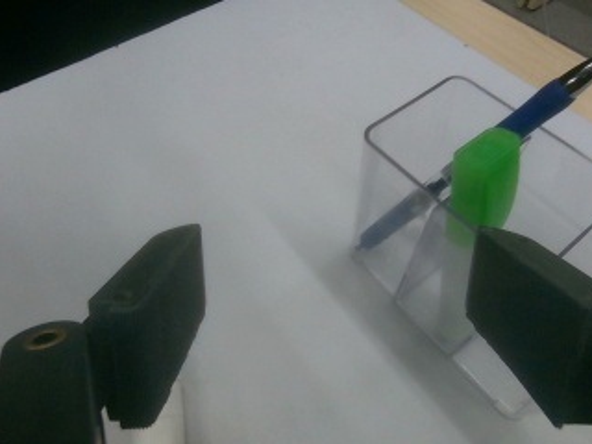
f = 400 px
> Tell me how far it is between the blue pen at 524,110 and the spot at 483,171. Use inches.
~1.8 in.
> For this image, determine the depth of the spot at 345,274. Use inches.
~9.6 in.
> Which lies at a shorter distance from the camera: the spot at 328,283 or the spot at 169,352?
The spot at 169,352.
